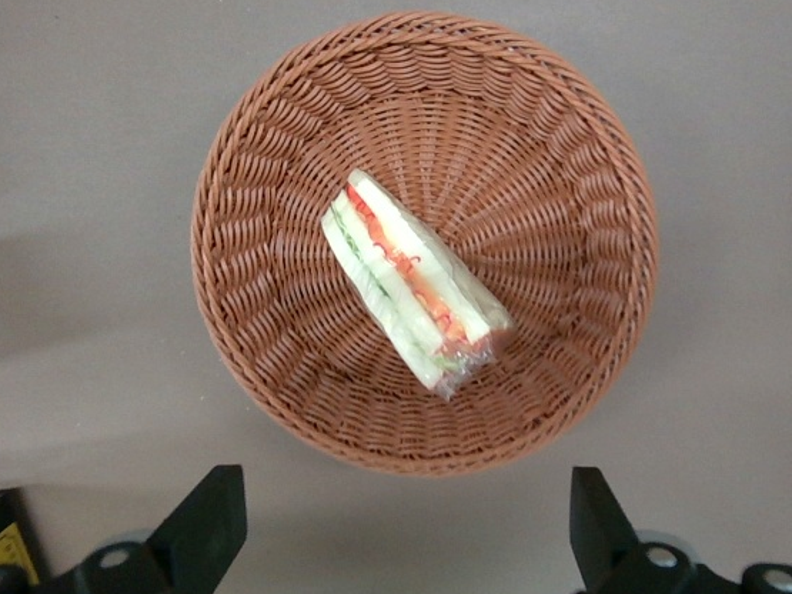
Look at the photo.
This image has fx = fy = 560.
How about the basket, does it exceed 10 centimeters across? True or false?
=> true
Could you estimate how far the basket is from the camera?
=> Relative to the camera, the basket sits at a depth of 35.5 centimeters.
